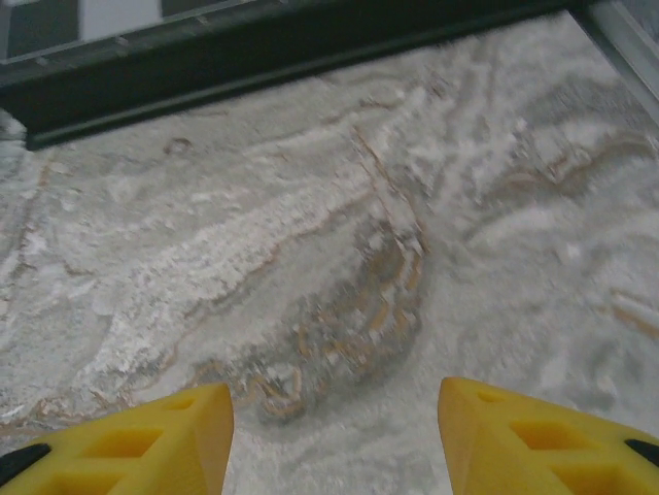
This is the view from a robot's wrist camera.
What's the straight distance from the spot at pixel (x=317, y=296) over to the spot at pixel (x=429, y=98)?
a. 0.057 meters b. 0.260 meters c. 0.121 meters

c.

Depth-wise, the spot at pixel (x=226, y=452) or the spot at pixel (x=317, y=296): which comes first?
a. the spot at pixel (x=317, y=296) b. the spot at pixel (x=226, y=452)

b.

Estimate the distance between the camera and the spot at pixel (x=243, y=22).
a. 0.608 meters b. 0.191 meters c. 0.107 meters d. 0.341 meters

b.

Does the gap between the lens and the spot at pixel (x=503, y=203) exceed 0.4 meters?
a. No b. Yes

a.

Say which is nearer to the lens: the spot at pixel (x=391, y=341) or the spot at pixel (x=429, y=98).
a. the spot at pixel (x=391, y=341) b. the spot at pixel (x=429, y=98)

a.

